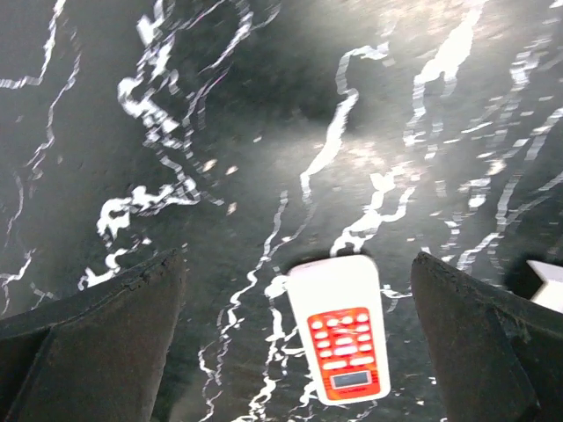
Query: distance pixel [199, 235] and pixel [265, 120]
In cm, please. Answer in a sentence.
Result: A string stretched from pixel [199, 235] to pixel [265, 120] would measure 8.0 cm.
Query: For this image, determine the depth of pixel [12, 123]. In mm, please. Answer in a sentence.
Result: The depth of pixel [12, 123] is 193 mm.
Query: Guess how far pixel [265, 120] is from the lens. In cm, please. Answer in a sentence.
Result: From the lens, pixel [265, 120] is about 19.0 cm away.
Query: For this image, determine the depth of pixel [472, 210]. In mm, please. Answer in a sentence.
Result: Pixel [472, 210] appears at a camera distance of 214 mm.
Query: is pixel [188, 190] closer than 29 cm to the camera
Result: yes
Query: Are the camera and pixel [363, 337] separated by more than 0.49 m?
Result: no
